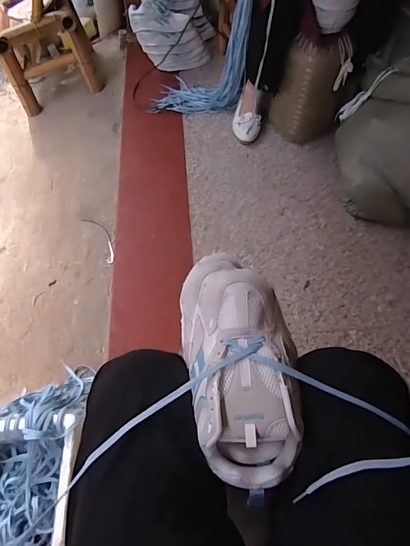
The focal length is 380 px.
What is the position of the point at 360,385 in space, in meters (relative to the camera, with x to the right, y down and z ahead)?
(0.192, 0.138, 0.477)

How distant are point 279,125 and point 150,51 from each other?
1.832 ft

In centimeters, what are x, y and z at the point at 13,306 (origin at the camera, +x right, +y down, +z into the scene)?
(-51.0, 8.8, 101.9)

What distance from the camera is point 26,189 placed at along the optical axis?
3.960 feet

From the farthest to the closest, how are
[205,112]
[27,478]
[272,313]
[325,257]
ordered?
1. [205,112]
2. [325,257]
3. [27,478]
4. [272,313]

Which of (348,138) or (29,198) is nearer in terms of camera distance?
(348,138)

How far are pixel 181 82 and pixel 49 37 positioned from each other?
69.1 centimetres

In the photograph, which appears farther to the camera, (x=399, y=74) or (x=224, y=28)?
(x=224, y=28)

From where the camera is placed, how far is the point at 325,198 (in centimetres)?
114.6

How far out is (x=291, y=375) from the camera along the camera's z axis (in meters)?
0.42

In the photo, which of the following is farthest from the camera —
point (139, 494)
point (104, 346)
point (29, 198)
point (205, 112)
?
point (205, 112)

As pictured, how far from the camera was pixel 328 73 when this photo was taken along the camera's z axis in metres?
1.07

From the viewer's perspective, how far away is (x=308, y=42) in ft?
3.34

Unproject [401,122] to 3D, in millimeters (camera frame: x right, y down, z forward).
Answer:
(493, -380, 954)

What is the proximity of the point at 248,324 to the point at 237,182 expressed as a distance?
800mm

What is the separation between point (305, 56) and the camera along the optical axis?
1.05 metres

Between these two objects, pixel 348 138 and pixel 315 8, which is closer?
pixel 315 8

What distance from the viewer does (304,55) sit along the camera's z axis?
1.05 metres

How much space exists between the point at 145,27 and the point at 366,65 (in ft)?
2.45

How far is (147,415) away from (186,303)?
150 mm

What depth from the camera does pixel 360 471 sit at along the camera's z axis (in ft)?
1.32

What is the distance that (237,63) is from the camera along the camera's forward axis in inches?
47.64

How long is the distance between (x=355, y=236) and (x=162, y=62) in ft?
3.10
